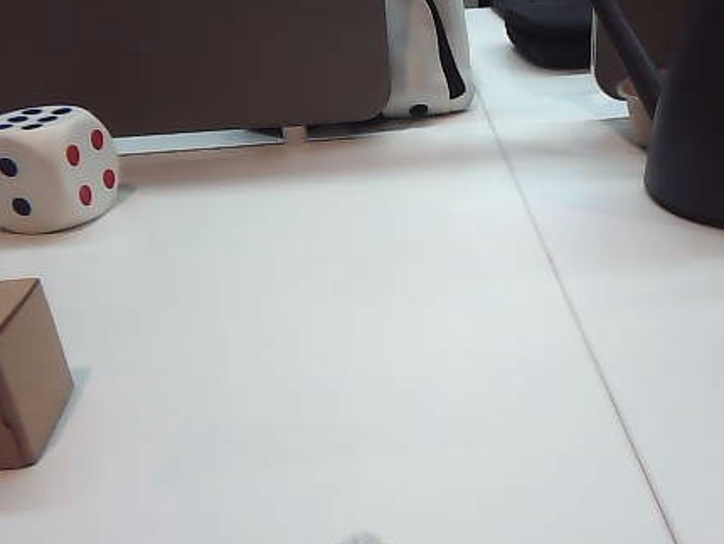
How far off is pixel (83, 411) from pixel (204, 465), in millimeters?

Close to 87 millimeters.

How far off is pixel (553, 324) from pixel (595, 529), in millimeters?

Close to 151 millimeters.

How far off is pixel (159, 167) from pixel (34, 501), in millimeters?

Close to 439 millimeters.

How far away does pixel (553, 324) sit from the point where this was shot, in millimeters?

433 millimeters or so.

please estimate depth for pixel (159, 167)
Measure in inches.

29.2 inches.

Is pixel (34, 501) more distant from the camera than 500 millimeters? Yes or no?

No.

